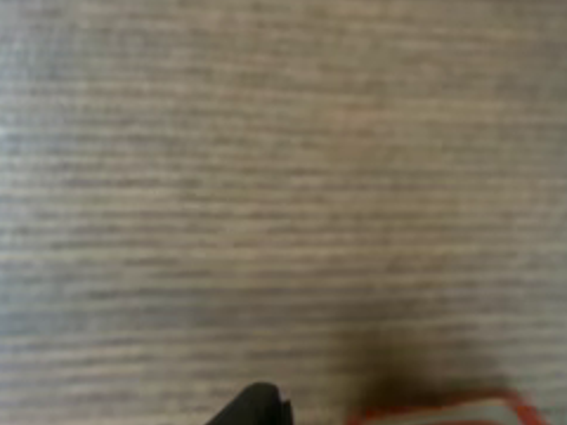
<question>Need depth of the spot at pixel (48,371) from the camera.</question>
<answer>Somewhere near 121 mm.</answer>
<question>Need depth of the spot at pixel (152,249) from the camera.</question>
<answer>Somewhere near 119 mm.</answer>
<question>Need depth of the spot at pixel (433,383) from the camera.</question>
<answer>Somewhere near 121 mm.</answer>
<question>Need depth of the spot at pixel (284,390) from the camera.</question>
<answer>Somewhere near 121 mm.</answer>
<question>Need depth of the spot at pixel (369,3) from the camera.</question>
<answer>Somewhere near 115 mm.</answer>
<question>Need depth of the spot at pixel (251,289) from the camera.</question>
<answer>Somewhere near 120 mm.</answer>
